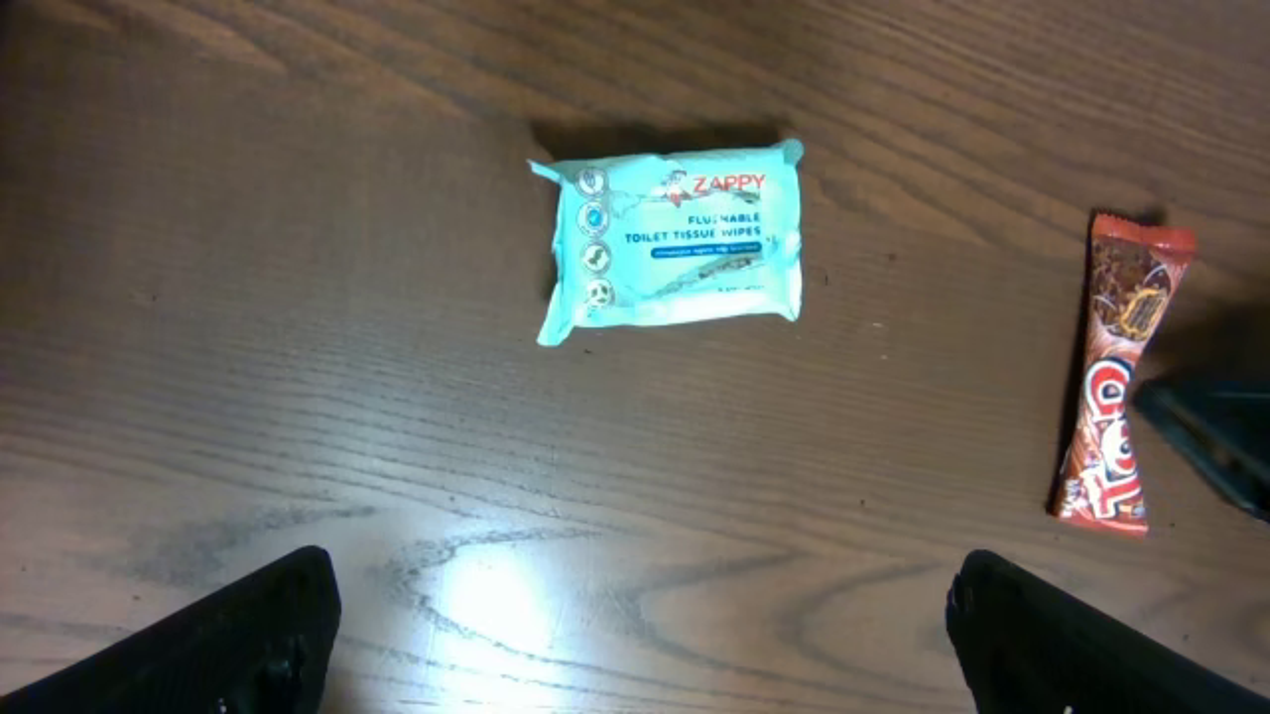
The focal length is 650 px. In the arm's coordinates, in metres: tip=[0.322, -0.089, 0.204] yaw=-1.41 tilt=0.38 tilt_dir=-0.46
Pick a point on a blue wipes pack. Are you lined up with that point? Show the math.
Blue wipes pack: pixel (677, 246)
Spot straight below the gripper: (531, 363)
Offset right in the image ~ 0.060 m
Offset up in the image ~ 0.054 m
Image right, in the arm's axes = (cos(yaw), sin(yaw)) = (cos(-1.41), sin(-1.41)) = (0.160, -0.987)
Image up, in the arm's axes = (-sin(yaw), cos(yaw)) = (0.987, 0.160)
Move = offset right * image right + offset up * image up = 0.060 * (0.160, -0.987) + 0.054 * (0.987, 0.160) = (0.063, -0.051) m
Target = tip + move = (0.322, -0.089) + (0.063, -0.051) = (0.385, -0.140) m
Length of the move = sqrt(0.063**2 + (-0.051)**2) = 0.081 m
Lined up (within 0.02 m)? 0.081 >= 0.02, so no
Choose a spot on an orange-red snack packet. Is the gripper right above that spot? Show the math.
Orange-red snack packet: pixel (1140, 258)
Spot straight below the gripper: (531, 363)
Offset right in the image ~ 0.343 m
Offset up in the image ~ 0.055 m
Image right, in the arm's axes = (cos(yaw), sin(yaw)) = (cos(-1.41), sin(-1.41)) = (0.160, -0.987)
Image up, in the arm's axes = (-sin(yaw), cos(yaw)) = (0.987, 0.160)
Move = offset right * image right + offset up * image up = 0.343 * (0.160, -0.987) + 0.055 * (0.987, 0.160) = (0.109, -0.330) m
Target = tip + move = (0.322, -0.089) + (0.109, -0.330) = (0.431, -0.419) m
Length of the move = sqrt(0.109**2 + (-0.330)**2) = 0.348 m
Lined up (within 0.02 m)? 0.348 >= 0.02, so no
